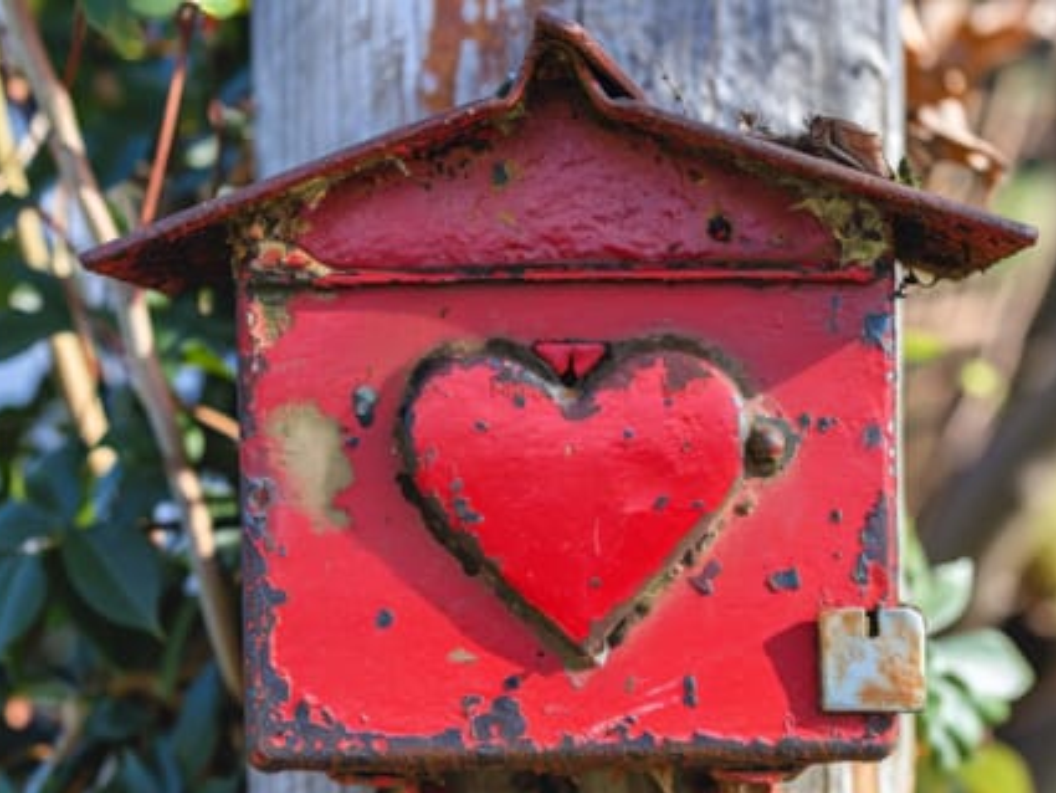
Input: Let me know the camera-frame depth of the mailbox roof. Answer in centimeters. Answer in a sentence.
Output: The mailbox roof lies at roughly 95.2 cm from the camera.
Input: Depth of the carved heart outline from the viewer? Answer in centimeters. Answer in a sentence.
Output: The distance between the lens and the carved heart outline is 96.9 cm.
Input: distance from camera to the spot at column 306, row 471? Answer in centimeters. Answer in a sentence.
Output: Measured from the camera, the spot at column 306, row 471 is 97.9 cm away.
